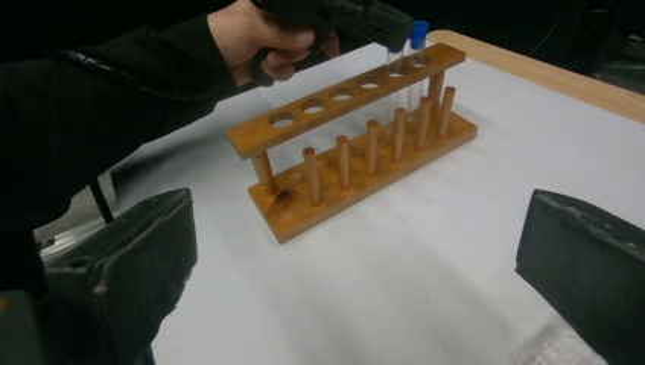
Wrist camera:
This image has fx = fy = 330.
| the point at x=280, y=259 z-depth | 27.6 centimeters |
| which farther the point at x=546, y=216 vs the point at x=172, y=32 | the point at x=172, y=32 |
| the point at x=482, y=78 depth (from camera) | 44.4 centimeters |
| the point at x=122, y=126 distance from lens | 30.1 centimeters |
